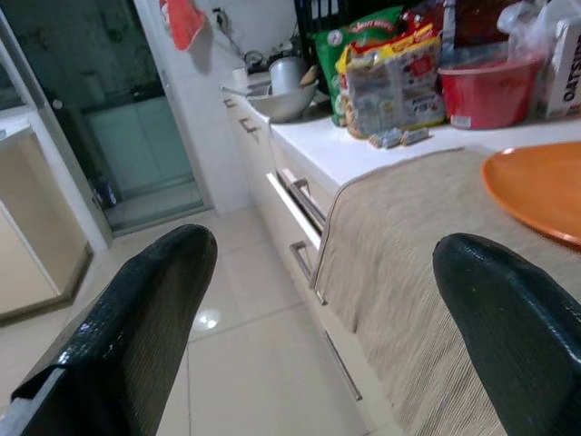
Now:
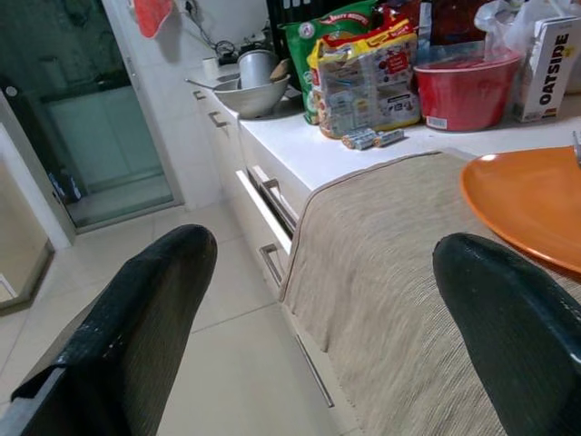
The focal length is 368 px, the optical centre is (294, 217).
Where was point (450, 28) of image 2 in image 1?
[474, 31]
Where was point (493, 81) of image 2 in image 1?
[515, 80]
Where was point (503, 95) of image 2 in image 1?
[526, 93]
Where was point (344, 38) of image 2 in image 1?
[371, 44]
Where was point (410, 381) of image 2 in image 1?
[433, 348]
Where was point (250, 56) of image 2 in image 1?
[280, 64]
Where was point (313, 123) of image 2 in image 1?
[341, 126]
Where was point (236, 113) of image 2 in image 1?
[267, 118]
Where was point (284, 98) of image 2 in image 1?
[313, 103]
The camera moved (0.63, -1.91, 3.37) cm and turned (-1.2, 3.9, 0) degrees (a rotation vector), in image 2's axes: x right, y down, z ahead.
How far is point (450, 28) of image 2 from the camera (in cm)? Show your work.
Same point in image 1: (474, 31)
Lens distortion: small
Corrected for the turn = (474, 31) rotated by (1.2, -3.9, 0) degrees = (446, 27)
Shift in x = 446 - 450 = -4 px, too small to triangulate
Depth by eye: about 54.3 cm
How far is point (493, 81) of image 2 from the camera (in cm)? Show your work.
Same point in image 1: (515, 80)
Lens distortion: small
Corrected for the turn = (515, 80) rotated by (1.2, -3.9, 0) degrees = (484, 76)
Shift in x = 484 - 493 = -9 px, too small to triangulate
Depth by eye: about 45.9 cm
